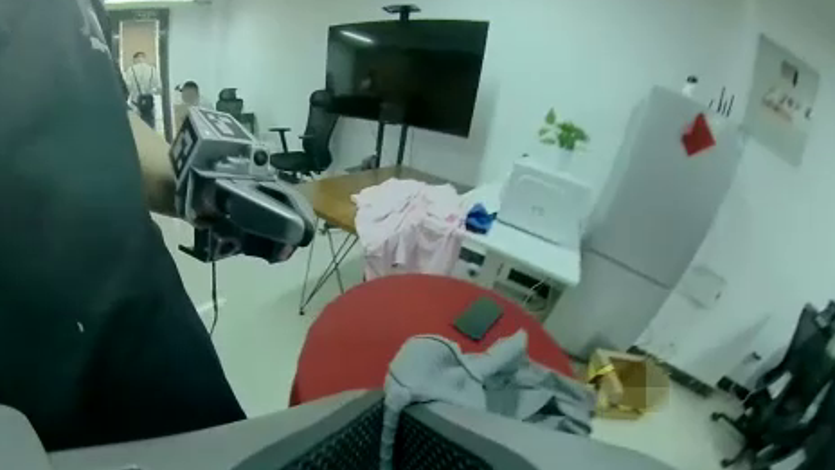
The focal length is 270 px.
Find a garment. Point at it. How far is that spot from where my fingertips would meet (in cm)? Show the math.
Where the fingertips would meet: pixel (375, 383), depth ≈ 10.7 cm
Garment: pixel (409, 224), depth ≈ 99.0 cm
Forward = object depth - fingertip depth = 99.0 - 10.7 = 88.3 cm
Right of the fingertips ≈ 6.9 cm
Down from the fingertips ≈ -16.8 cm
Straight-line distance = sqrt(forward^2 + right^2 + down^2) = sqrt(88.3^2 + 6.9^2 + (-16.8)^2) = 90.1 cm
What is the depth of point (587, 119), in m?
1.407
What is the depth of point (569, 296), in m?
1.360
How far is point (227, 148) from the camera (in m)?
0.244
